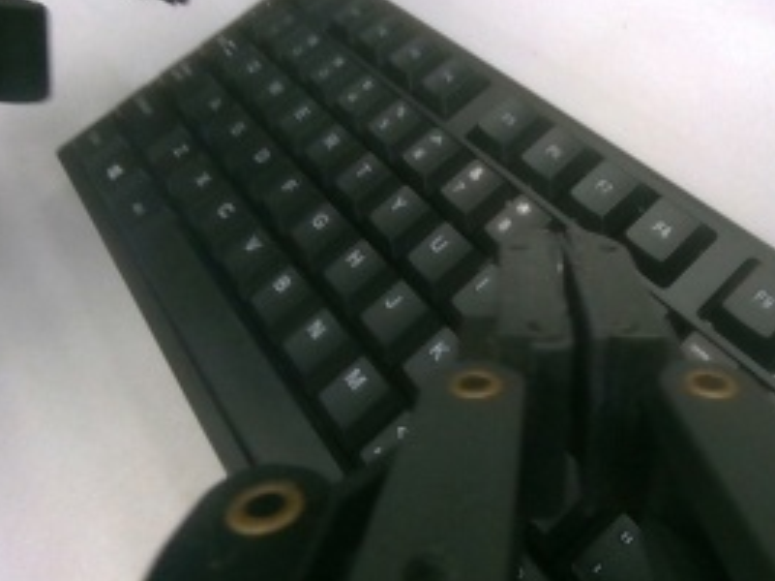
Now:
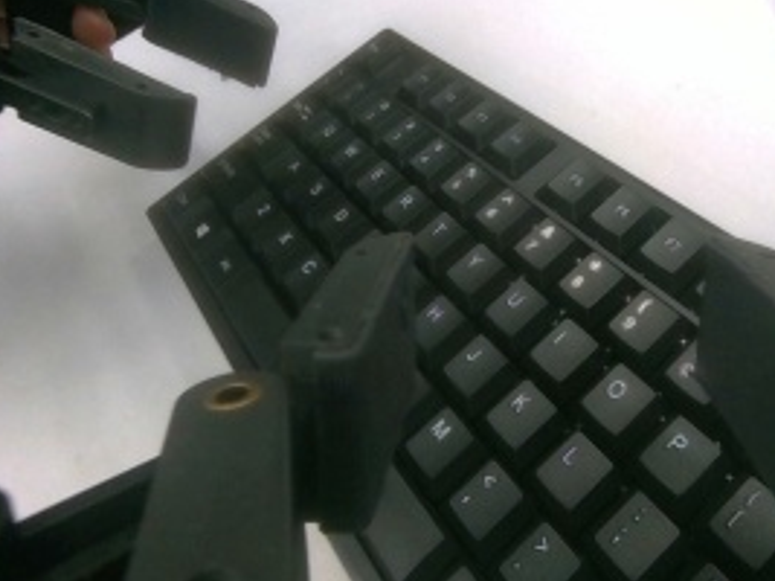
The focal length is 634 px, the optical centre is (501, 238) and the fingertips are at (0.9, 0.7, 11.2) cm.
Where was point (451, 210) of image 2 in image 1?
[377, 151]
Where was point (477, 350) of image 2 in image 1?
[397, 296]
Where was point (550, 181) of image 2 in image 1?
[480, 120]
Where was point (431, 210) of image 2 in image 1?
[356, 151]
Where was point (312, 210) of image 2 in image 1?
[231, 151]
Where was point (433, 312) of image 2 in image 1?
[354, 257]
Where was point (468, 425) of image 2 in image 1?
[385, 376]
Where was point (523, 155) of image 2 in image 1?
[455, 93]
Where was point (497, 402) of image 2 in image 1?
[415, 351]
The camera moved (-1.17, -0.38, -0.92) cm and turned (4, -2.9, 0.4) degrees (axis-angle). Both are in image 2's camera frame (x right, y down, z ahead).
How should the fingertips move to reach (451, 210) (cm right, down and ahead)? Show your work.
In image 1: (377, 151)
Lens distortion: small
Corrected for the turn = (377, 151) rotated by (-4, 2.9, -0.4) degrees = (410, 197)
Shift in x = 410 - 451 = -41 px
Pixels from centre = 410 - 501 = -91 px
Depth = (focal length * move right - pixels from centre * move ahead) / shift = (634 * (-1.17) - (-91) * (-0.92)) / (-41) = (-741.78 - 83.72) / (-41) = -825.5 / (-41) = 20.1 cm
Right of the camera = (x - centre x) * depth / focal length = (451 - 501) * 20.1 / 634 = -1.6 cm
Down from the camera = (y - centre y) * depth / focal length = (210 - 238) * 20.1 / 634 = -0.9 cm
Offset = (right, down, depth) - fingertips = (-1.6, -0.9, 20.1) - (0.9, 0.7, 11.2) = (-2.5, -1.6, 8.9) cm
Between the fingers? no
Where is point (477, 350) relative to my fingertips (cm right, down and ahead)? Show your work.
In image 1: (397, 296)
Lens distortion: small
Corrected for the turn = (397, 296) rotated by (-4, 2.9, -0.4) degrees = (430, 341)
Shift in x = 430 - 477 = -47 px
Pixels from centre = 430 - 501 = -71 px
Depth = (focal length * move right - pixels from centre * move ahead) / shift = (634 * (-1.17) - (-71) * (-0.92)) / (-47) = (-741.78 - 65.32) / (-47) = -807.1 / (-47) = 17.2 cm
Right of the camera = (x - centre x) * depth / focal length = (477 - 501) * 17.2 / 634 = -0.7 cm
Down from the camera = (y - centre y) * depth / focal length = (350 - 238) * 17.2 / 634 = 3.0 cm
Offset = (right, down, depth) - fingertips = (-0.7, 3.0, 17.2) - (0.9, 0.7, 11.2) = (-1.6, 2.3, 6.0) cm
Between the fingers? no
